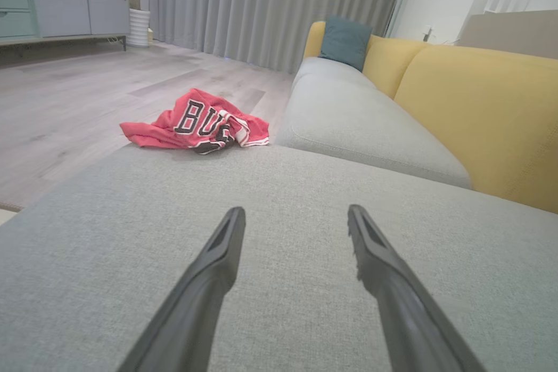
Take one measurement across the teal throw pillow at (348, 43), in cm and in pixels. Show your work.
Actual span ≈ 42.6 cm
Edge pixels: (324, 36), (365, 48)
Apparent span = √((365 - 324)² + (48 - 36)²) = 43 px
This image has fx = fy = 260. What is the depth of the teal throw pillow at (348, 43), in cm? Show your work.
Depth = focal length · actual span / apparent span = 260 · 42.6 / 43 = 257.6 cm
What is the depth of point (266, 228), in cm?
28.2
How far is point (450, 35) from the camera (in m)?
1.696
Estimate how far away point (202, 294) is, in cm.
6.8
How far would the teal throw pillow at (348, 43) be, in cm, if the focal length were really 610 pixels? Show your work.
Depth = focal length · actual span / apparent span = 610 · 42.6 / 43 = 604.3 cm
